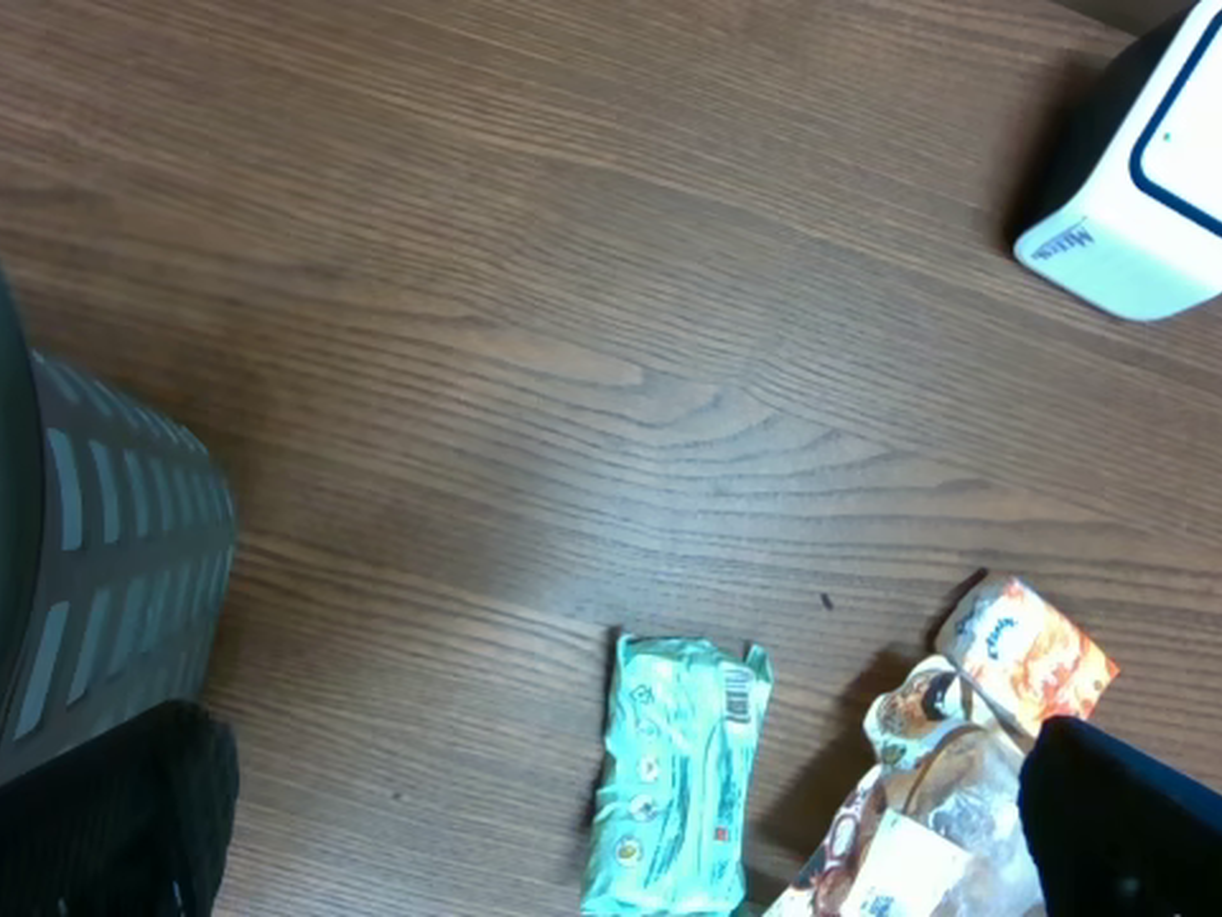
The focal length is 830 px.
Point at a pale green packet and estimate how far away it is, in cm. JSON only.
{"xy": [686, 691], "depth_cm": 36.9}
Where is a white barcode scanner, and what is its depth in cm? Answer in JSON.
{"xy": [1213, 115], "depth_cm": 35.9}
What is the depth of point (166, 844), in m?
0.09
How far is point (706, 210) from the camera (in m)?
0.40
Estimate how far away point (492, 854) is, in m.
0.38
